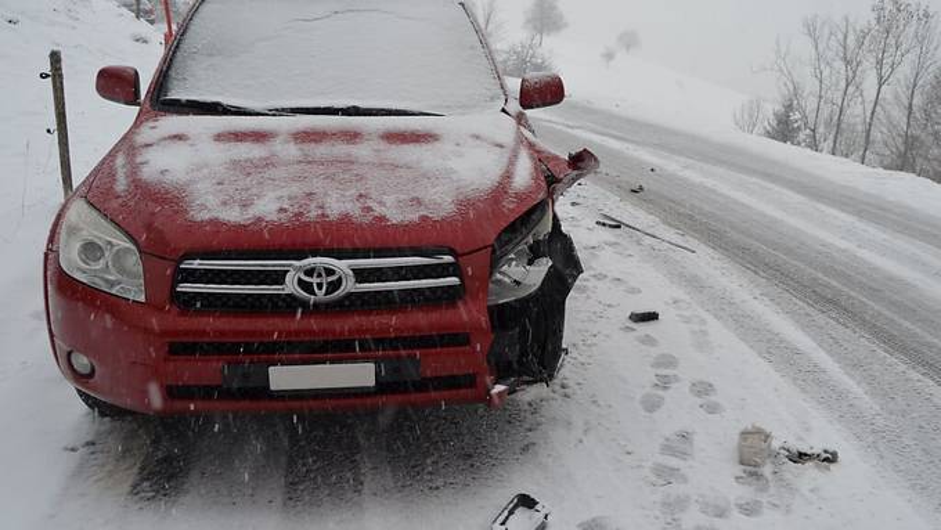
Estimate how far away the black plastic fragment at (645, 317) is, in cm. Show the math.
Opposite edges: (628, 318), (660, 316)
Real size ≈ 17.3 cm
Size in the image = √((660 − 628)² + (318 − 316)²) = 32 px
Focal length ≈ 750 px
Depth = focal length × real size ÷ size in the image = 750 × 17.3 ÷ 32 = 405.5 cm
